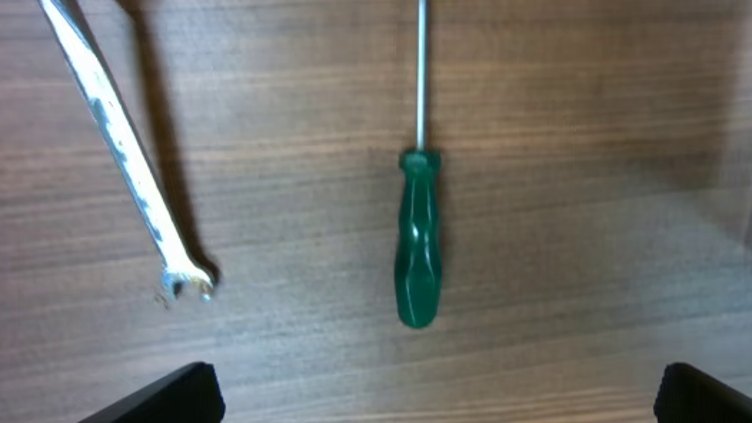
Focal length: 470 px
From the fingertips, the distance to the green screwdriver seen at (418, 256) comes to 0.083 meters.
